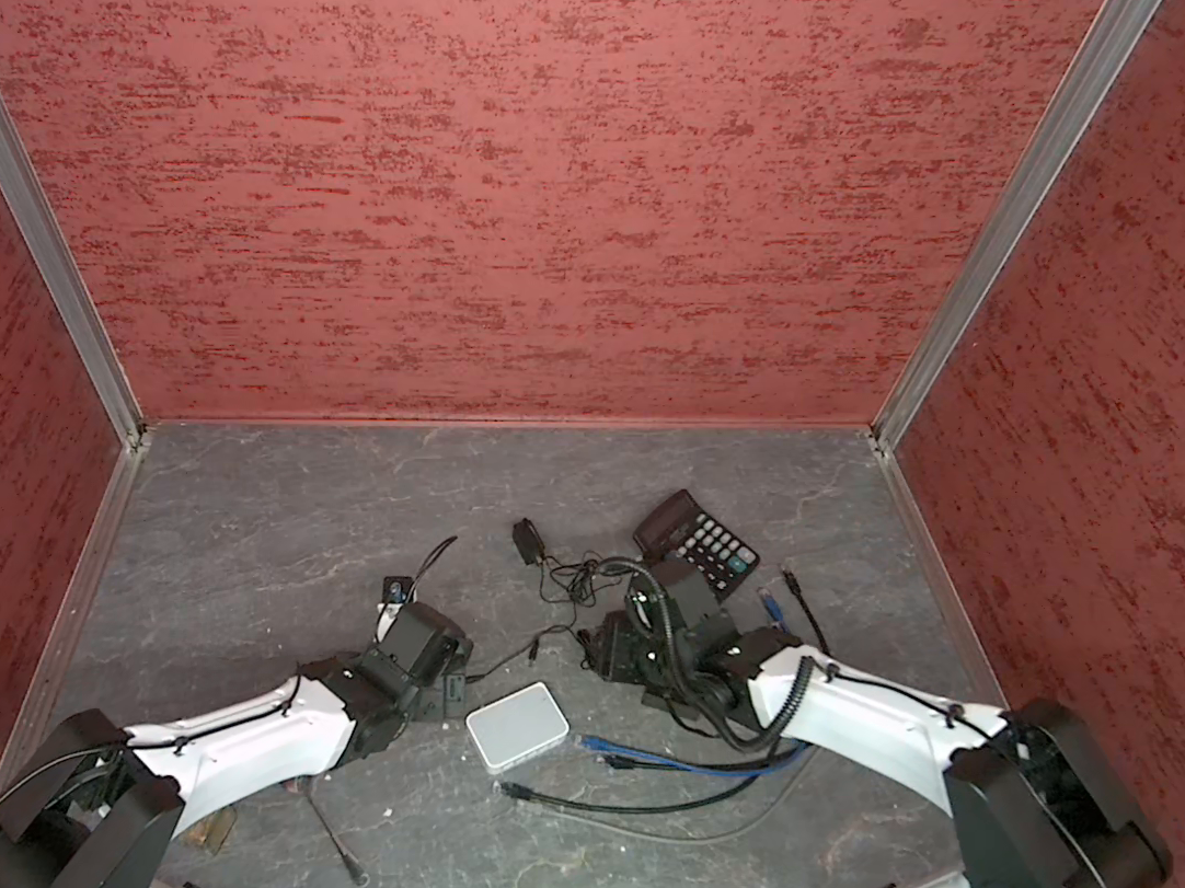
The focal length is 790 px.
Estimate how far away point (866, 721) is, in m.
0.55
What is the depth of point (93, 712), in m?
0.48
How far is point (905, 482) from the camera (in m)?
1.25
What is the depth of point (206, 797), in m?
0.50
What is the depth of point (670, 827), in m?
0.86
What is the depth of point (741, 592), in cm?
105.0
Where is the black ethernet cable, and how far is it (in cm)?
(747, 783), 89.0 cm
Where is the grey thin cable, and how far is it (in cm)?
(775, 808), 86.8 cm
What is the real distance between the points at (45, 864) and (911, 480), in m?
1.24
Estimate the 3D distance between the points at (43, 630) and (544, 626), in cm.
65.6
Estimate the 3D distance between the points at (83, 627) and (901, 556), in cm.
110.1
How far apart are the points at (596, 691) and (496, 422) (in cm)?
49.8
